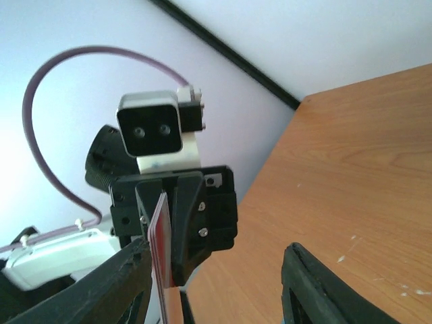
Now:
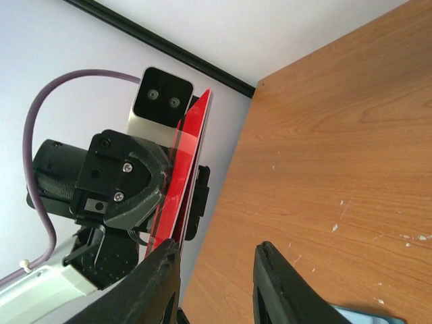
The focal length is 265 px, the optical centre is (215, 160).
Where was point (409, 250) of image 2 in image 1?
[404, 299]
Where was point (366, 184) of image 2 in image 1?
[381, 226]
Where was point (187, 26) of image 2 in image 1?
[246, 34]
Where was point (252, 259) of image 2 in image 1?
[259, 266]
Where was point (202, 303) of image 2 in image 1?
[206, 293]
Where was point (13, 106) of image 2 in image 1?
[79, 82]
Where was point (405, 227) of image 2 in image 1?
[406, 277]
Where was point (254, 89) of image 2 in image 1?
[299, 103]
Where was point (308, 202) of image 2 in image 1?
[323, 227]
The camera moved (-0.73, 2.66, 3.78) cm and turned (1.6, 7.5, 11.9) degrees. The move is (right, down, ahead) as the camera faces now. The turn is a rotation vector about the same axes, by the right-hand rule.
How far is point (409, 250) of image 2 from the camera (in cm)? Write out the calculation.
In image 1: (404, 299)
Lens distortion: small
Without the rotation = (404, 299) rotated by (-1.6, -7.5, -11.9) degrees = (381, 261)
Parallax in x = 381 - 409 = -28 px
Pixels from centre = 381 - 215 = 166 px
Depth = (focal length × move right - pixels from centre × move ahead) / parallax = (265 × (-0.73) - 166 × 3.78) / (-28) = (-193.45 - 627.48) / (-28) = -820.93 / (-28) = 29.3 cm
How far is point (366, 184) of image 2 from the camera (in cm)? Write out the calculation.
In image 1: (381, 226)
Lens distortion: small
Without the rotation = (381, 226) rotated by (-1.6, -7.5, -11.9) degrees = (347, 199)
Parallax in x = 347 - 366 = -19 px
Pixels from centre = 347 - 215 = 132 px
Depth = (focal length × move right - pixels from centre × move ahead) / parallax = (265 × (-0.73) - 132 × 3.78) / (-19) = (-193.45 - 498.96) / (-19) = -692.41 / (-19) = 36.4 cm
